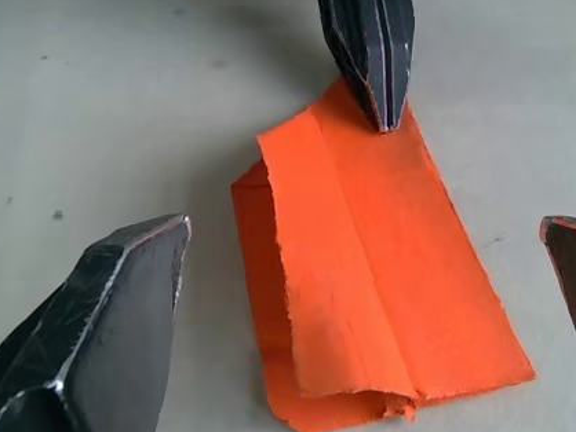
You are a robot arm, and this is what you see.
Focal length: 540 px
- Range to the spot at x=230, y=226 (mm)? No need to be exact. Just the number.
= 170
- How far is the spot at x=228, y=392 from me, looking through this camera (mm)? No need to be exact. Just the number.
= 142
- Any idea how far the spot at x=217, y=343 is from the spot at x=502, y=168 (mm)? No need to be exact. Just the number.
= 118
